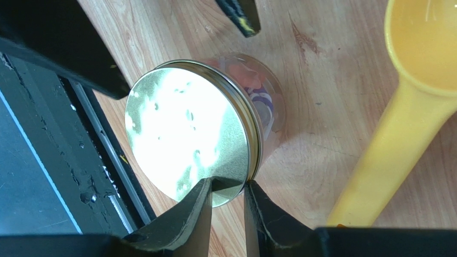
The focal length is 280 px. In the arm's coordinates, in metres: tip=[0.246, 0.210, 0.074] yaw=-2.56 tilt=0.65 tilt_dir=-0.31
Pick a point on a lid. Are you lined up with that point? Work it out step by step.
Lid: at (189, 122)
Where the gripper would land if lowered vertically: (226, 184)
Offset right in the picture ≈ -0.019 m
Offset up in the picture ≈ 0.034 m
Picture right, in the arm's axes = (cos(yaw), sin(yaw)) = (cos(-2.56), sin(-2.56)) = (-0.836, -0.549)
Picture up, in the arm's axes = (-sin(yaw), cos(yaw)) = (0.549, -0.836)
Move = offset right × picture right + offset up × picture up = -0.019 × (-0.836, -0.549) + 0.034 × (0.549, -0.836) = (0.035, -0.018) m
Target = tip + move = (0.246, 0.210) + (0.035, -0.018) = (0.281, 0.192) m
Length of the move = √(0.035² + (-0.018)²) = 0.039 m
Lined up (within 0.02 m)? 0.039 ≥ 0.02, so no
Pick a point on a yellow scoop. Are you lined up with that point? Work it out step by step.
Yellow scoop: at (445, 33)
Where the gripper would land if lowered vertically: (226, 184)
Offset right in the picture ≈ 0.087 m
Offset up in the picture ≈ 0.074 m
Picture right, in the arm's axes = (cos(yaw), sin(yaw)) = (cos(-2.56), sin(-2.56)) = (-0.836, -0.549)
Picture up, in the arm's axes = (-sin(yaw), cos(yaw)) = (0.549, -0.836)
Move = offset right × picture right + offset up × picture up = 0.087 × (-0.836, -0.549) + 0.074 × (0.549, -0.836) = (-0.032, -0.110) m
Target = tip + move = (0.246, 0.210) + (-0.032, -0.110) = (0.214, 0.100) m
Length of the move = √((-0.032)² + (-0.110)²) = 0.115 m
Lined up (within 0.02 m)? 0.115 ≥ 0.02, so no
